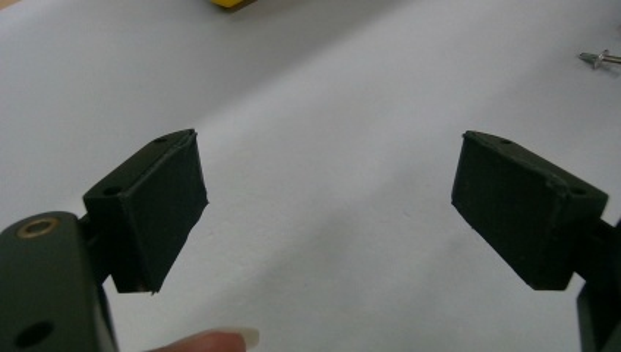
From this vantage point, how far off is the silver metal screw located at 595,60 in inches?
6.4
